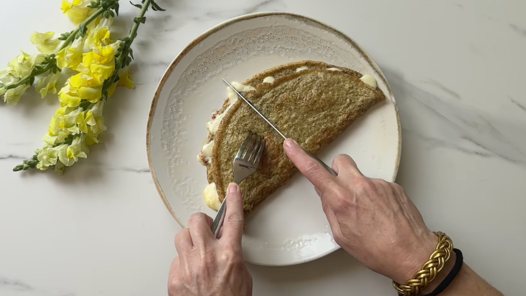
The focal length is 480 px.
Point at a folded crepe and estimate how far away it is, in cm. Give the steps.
Location: (292, 112)
Endpoints: (203, 191), (360, 73)
Size in the image = sqrt((360 - 203)**2 + (191 - 73)**2) = 196 px
Real size ~ 21.1 cm
Depth = focal length * real size / size in the image = 480 * 21.1 / 196 = 51.7 cm
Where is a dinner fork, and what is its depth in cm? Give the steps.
Location: (241, 170)
Endpoints: (213, 233), (257, 135)
Size in the image = sqrt((257 - 213)**2 + (233 - 135)**2) = 107 px
Real size ~ 11.1 cm
Depth = focal length * real size / size in the image = 480 * 11.1 / 107 = 49.8 cm
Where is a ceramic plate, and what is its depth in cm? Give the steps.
Location: (207, 92)
Endpoints: (195, 40), (338, 246)
Size in the image = sqrt((338 - 195)**2 + (246 - 40)**2) = 251 px
Real size ~ 27.0 cm
Depth = focal length * real size / size in the image = 480 * 27.0 / 251 = 51.6 cm
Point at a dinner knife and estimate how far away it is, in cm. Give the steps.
Location: (276, 128)
Endpoints: (222, 79), (337, 175)
Size in the image = sqrt((337 - 222)**2 + (175 - 79)**2) = 150 px
Real size ~ 14.8 cm
Depth = focal length * real size / size in the image = 480 * 14.8 / 150 = 47.4 cm
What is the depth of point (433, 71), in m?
0.545
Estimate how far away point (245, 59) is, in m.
0.525
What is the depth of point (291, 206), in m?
0.519
